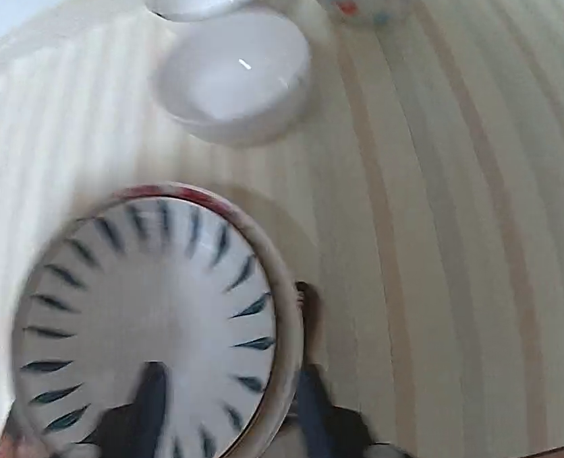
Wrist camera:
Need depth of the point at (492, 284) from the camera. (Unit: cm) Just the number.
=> 23
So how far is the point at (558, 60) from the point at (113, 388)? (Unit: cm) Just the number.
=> 43
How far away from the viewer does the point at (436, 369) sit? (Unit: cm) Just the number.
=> 22
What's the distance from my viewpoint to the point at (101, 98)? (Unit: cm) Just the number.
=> 36
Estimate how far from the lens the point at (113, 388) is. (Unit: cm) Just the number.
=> 24
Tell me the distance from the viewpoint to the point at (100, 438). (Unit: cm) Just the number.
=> 8
